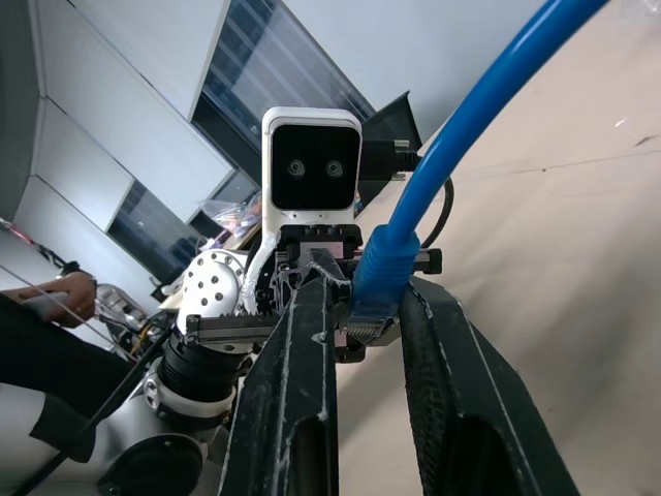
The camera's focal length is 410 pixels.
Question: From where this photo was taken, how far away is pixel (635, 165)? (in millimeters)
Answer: around 277 mm

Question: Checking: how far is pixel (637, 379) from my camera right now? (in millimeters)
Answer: around 171 mm

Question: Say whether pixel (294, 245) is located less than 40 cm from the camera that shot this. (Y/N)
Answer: Y

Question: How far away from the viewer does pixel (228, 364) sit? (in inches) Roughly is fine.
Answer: around 11 in

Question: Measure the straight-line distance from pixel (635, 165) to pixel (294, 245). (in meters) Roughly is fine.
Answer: around 0.25 m

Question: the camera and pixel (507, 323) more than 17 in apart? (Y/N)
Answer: N

